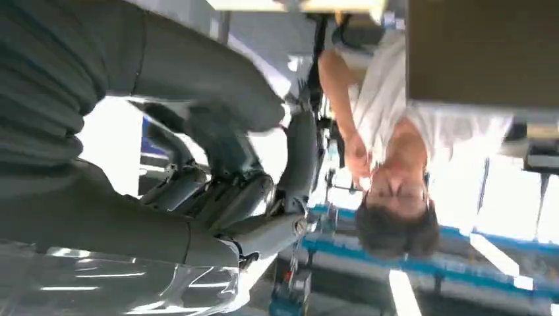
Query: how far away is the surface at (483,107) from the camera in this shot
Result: 17.0 cm
